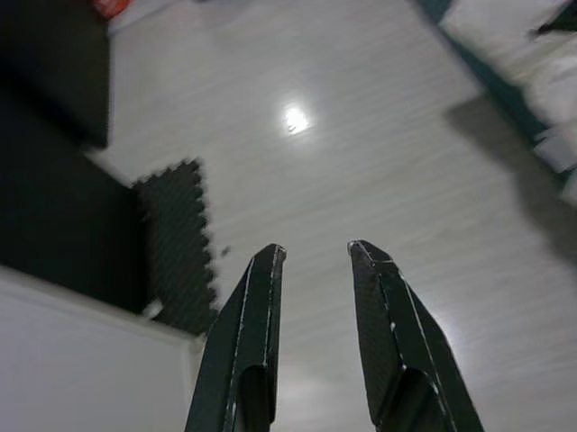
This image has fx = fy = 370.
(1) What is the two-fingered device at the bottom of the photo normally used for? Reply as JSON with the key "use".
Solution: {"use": "gripping and picking up objects"}
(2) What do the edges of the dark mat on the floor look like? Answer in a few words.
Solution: Toothed, like puzzle pieces
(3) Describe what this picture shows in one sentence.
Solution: Two dark gripper fingers point out over a pale, shiny floor, with a dark mat and black furniture-like shapes on the left and some white crumpled material on a green surface at the upper right.
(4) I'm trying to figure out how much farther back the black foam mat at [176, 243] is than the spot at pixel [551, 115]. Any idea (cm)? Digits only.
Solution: 44.4
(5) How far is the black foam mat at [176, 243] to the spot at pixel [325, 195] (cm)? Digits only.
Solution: 40.8
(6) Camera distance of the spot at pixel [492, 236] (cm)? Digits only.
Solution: 80.2
